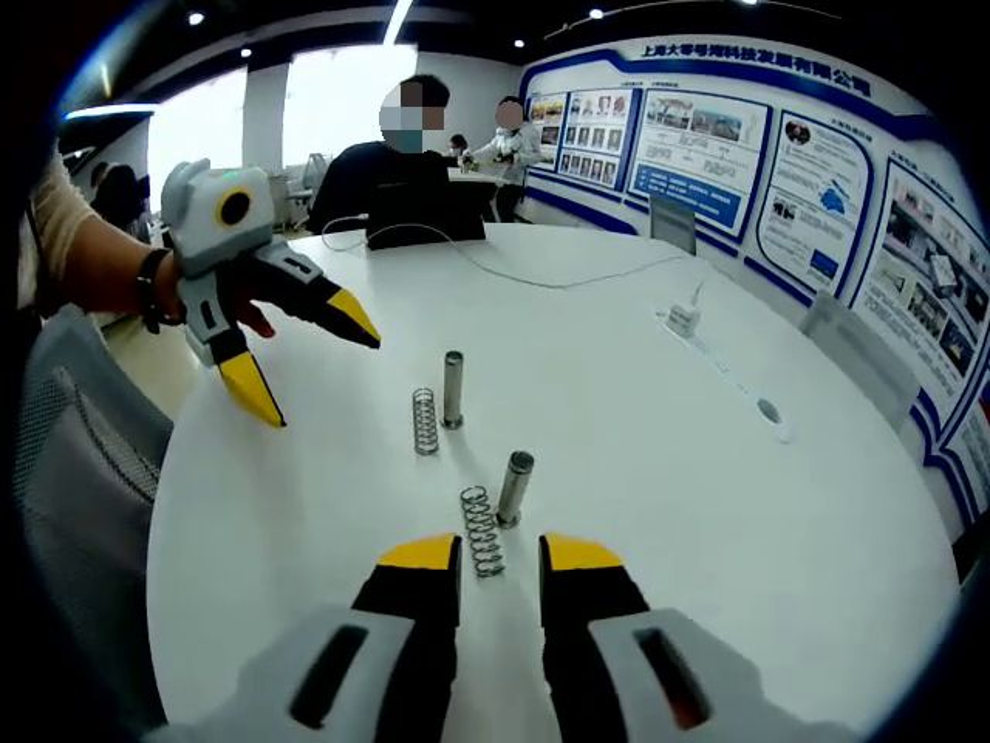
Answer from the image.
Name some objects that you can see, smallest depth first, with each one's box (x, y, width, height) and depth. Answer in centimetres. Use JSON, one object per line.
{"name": "metal pin", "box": [497, 450, 38, 78], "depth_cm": 14.0}
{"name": "metal spring", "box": [459, 486, 45, 91], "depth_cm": 16.9}
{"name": "metal pin", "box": [442, 351, 22, 78], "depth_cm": 19.2}
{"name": "metal spring", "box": [411, 389, 28, 66], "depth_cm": 22.9}
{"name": "white power adapter", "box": [667, 305, 34, 34], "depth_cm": 37.6}
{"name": "white power strip", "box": [653, 305, 139, 139], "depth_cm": 39.2}
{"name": "black laptop", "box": [367, 183, 119, 66], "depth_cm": 50.5}
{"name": "gray chair", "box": [650, 195, 46, 60], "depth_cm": 158.0}
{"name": "white display board", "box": [558, 88, 76, 101], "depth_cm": 238.5}
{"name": "white display board", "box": [529, 93, 39, 76], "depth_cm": 294.3}

